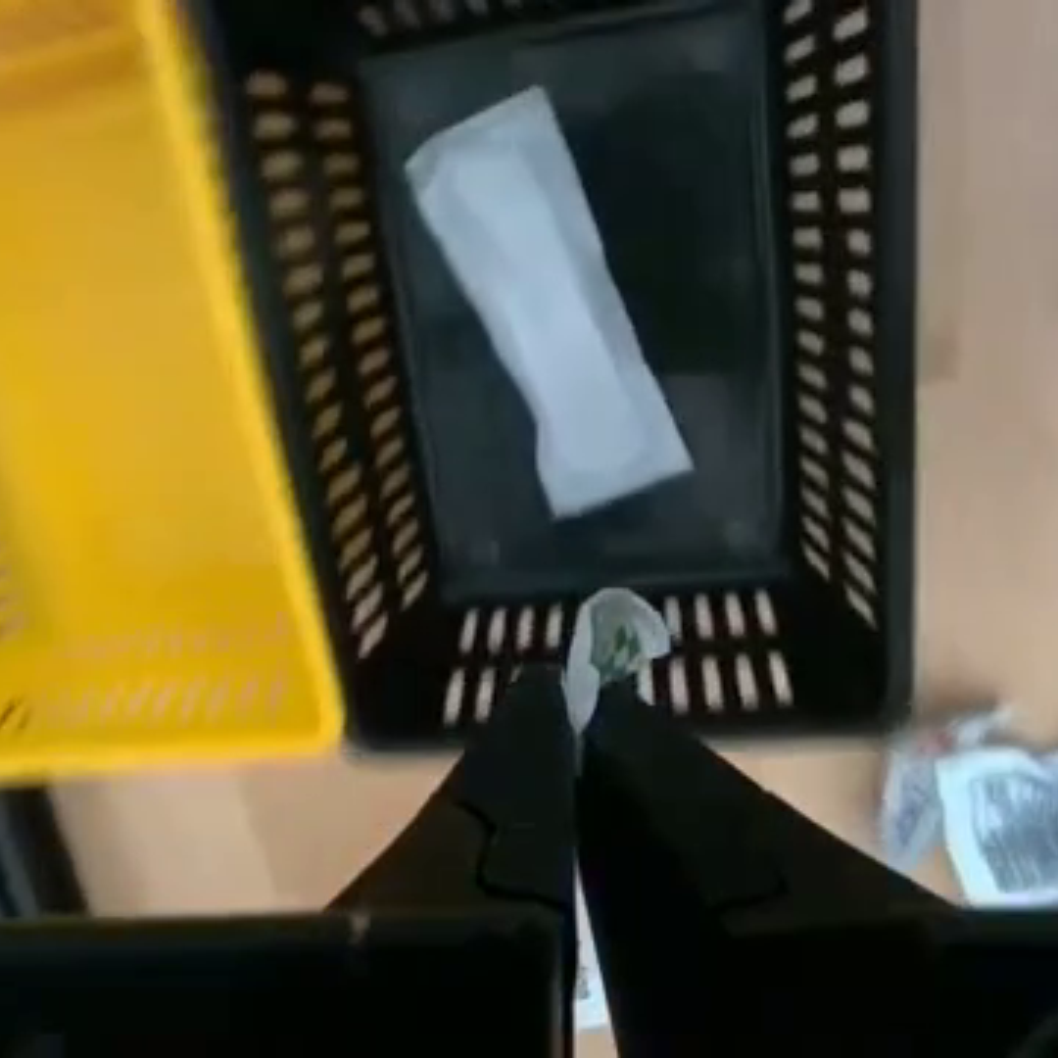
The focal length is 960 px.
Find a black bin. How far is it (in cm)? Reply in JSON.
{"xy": [736, 101], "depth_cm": 19.0}
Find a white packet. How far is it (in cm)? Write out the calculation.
Position in the image: (495, 177)
Opposite edges: (469, 119), (620, 496)
Apparent size = √((620 − 469)² + (496 − 119)²) = 406 px
True size ≈ 8.7 cm
Distance from the camera = focal length × true size / apparent size = 960 × 8.7 / 406 = 20.6 cm
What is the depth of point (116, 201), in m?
0.217
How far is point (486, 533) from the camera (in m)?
0.230
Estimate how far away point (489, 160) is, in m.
0.197
